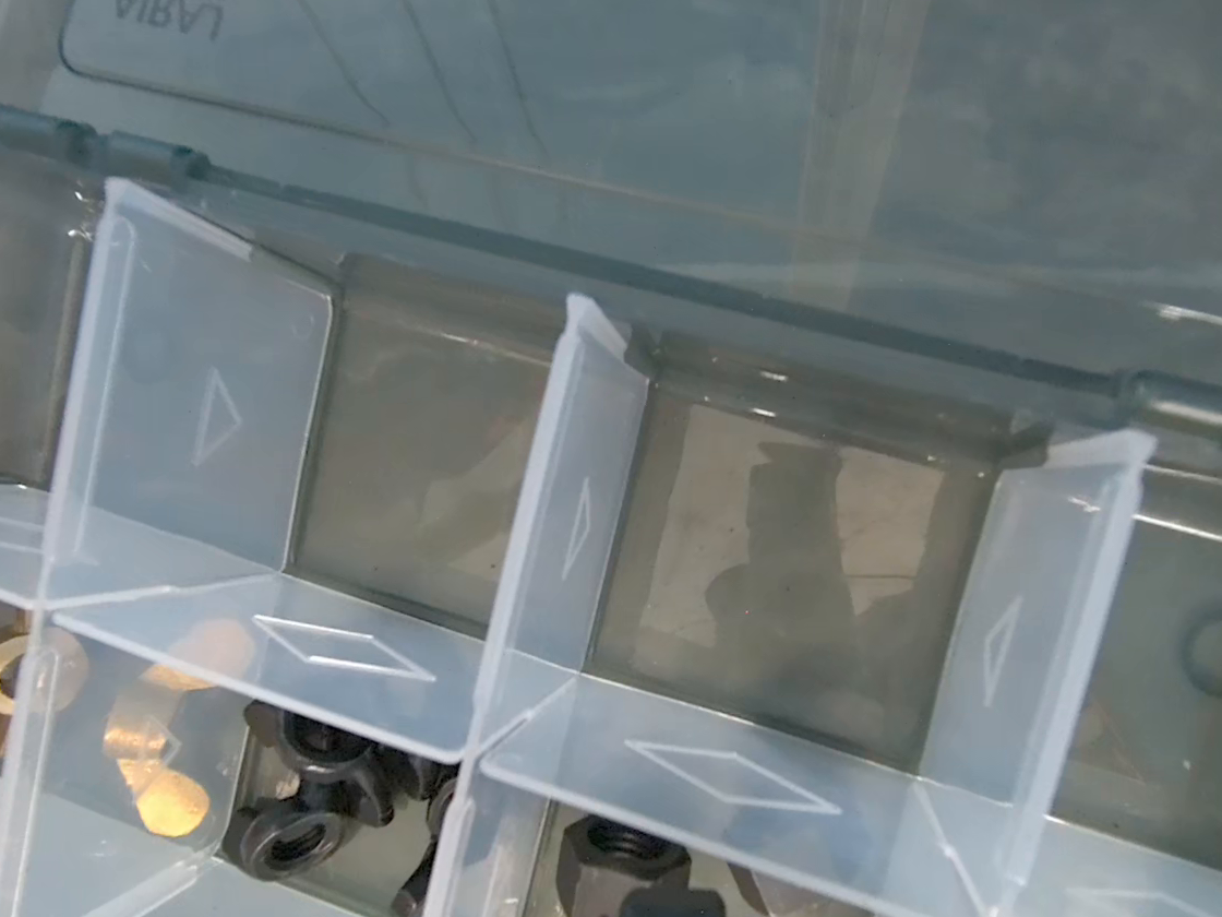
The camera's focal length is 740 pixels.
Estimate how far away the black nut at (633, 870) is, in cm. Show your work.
Physical size ≈ 2.6 cm
Edge pixels: (556, 870), (690, 870)
Size in pixels = 690 - 556 = 134 px
Distance from the camera = focal length · physical size / size in pixels = 740 · 2.6 / 134 = 14.4 cm
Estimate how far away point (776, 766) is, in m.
0.132
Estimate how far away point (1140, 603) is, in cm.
14.0
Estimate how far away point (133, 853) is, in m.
0.161
